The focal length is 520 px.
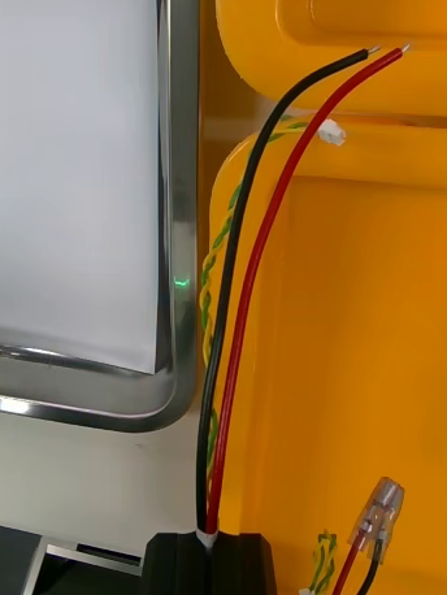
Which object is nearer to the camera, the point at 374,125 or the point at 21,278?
the point at 374,125

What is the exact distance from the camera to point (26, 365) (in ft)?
0.867

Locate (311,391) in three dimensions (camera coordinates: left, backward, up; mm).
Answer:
(-42, -250, -46)

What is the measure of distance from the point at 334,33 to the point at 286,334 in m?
0.125

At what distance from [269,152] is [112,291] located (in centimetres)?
12.9

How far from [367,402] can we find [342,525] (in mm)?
85

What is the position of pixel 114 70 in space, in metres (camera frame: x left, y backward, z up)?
(0.043, -0.201, 0.089)

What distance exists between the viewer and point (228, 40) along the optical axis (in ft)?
0.429

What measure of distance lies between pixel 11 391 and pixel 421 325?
0.198m

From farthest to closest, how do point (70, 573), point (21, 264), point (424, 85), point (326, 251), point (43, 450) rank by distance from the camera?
1. point (70, 573)
2. point (43, 450)
3. point (21, 264)
4. point (326, 251)
5. point (424, 85)

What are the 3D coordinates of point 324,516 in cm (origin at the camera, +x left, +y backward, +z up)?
(-5.6, -28.3, -12.1)

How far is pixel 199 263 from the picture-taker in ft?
0.676

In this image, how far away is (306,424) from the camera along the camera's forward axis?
25.9 centimetres

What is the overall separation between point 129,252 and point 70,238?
2.9 cm

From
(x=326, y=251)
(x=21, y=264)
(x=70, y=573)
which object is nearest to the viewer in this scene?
(x=326, y=251)

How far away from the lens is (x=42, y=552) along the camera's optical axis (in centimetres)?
61.7

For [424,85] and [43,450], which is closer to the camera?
[424,85]

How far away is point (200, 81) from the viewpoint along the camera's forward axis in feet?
0.576

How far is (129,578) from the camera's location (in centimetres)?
59.2

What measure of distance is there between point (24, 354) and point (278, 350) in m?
0.135

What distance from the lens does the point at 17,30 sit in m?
0.201

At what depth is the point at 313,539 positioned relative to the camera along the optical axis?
0.960 feet
